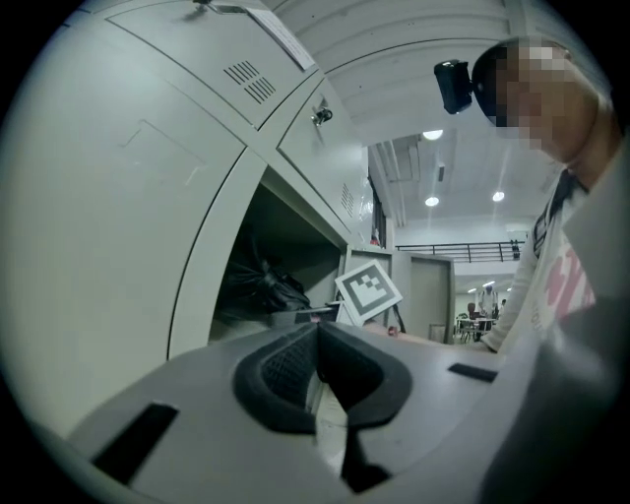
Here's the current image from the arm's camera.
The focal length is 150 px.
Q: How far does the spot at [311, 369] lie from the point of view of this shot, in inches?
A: It's about 3.7 inches away.
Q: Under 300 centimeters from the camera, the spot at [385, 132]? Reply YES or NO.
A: YES.
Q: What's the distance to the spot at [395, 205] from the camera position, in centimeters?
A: Approximately 551.6 centimeters.
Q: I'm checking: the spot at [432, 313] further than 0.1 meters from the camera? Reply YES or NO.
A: YES.
